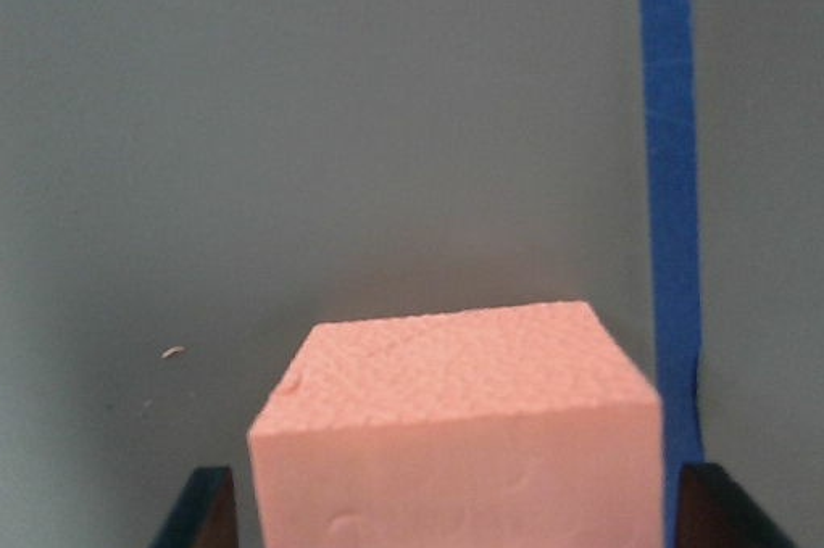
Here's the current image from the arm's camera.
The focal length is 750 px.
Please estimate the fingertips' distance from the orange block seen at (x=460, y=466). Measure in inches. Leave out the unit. 2.1
